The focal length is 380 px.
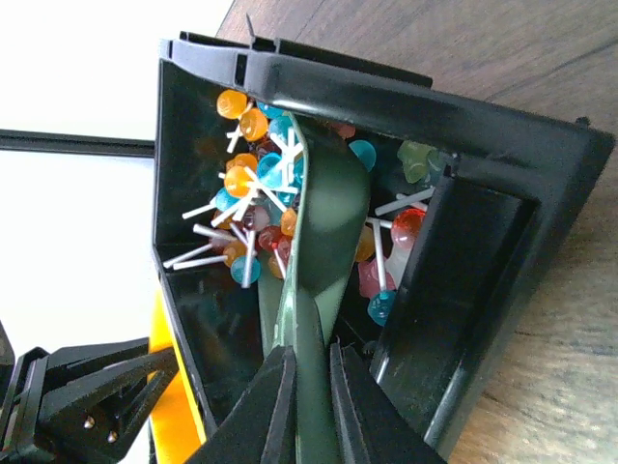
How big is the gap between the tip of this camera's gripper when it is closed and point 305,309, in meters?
0.01

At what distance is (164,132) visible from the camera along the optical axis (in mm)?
199

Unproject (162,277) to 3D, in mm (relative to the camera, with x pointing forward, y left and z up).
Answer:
(196, 75, -24)

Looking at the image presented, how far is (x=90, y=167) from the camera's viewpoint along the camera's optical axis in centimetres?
69.4

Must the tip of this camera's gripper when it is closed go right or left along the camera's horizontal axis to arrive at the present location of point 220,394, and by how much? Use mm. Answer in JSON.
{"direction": "left", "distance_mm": 35}

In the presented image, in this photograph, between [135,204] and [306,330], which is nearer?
[306,330]

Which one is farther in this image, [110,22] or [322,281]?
[110,22]

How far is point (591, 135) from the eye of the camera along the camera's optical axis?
0.208 feet

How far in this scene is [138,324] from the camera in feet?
2.30

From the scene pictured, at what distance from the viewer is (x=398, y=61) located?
150 millimetres

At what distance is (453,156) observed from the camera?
7.2 centimetres

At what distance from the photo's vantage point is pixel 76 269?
66.4 centimetres

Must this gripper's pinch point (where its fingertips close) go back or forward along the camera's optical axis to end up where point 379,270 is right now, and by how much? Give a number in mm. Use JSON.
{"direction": "forward", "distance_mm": 51}

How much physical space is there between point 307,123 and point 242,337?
0.10 metres

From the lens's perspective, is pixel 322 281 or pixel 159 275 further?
pixel 159 275

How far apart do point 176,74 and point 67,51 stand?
0.33 metres

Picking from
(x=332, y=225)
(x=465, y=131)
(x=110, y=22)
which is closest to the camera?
(x=465, y=131)

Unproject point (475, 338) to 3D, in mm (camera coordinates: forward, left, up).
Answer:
(81, -36, -23)

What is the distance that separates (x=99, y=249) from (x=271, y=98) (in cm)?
71.7

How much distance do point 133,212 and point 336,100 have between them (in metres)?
0.73

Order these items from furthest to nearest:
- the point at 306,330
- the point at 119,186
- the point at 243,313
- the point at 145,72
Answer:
the point at 119,186
the point at 145,72
the point at 243,313
the point at 306,330

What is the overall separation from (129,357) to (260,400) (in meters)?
0.23

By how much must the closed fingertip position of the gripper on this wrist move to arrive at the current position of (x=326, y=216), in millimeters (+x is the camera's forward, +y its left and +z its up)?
(16, -4, 39)

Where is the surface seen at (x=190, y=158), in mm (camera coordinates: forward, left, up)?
(211, 65, 41)

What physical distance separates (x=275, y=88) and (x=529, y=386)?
0.11 meters

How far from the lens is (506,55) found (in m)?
0.11

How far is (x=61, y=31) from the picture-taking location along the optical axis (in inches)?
15.10
